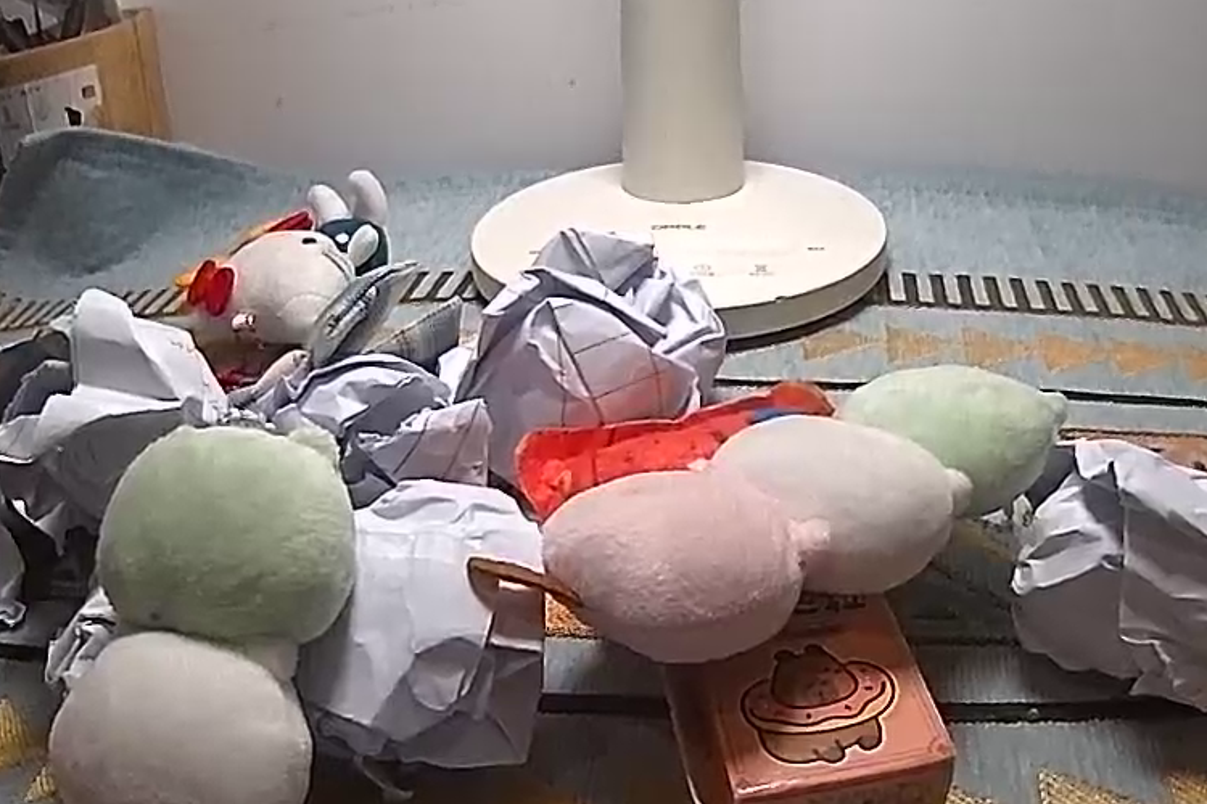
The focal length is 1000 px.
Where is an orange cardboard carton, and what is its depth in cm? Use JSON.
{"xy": [813, 738], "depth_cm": 16.8}
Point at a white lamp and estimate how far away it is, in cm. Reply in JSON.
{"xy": [778, 245], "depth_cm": 34.5}
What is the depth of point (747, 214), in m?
0.369
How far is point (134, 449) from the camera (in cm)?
17.4
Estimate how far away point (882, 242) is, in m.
0.348
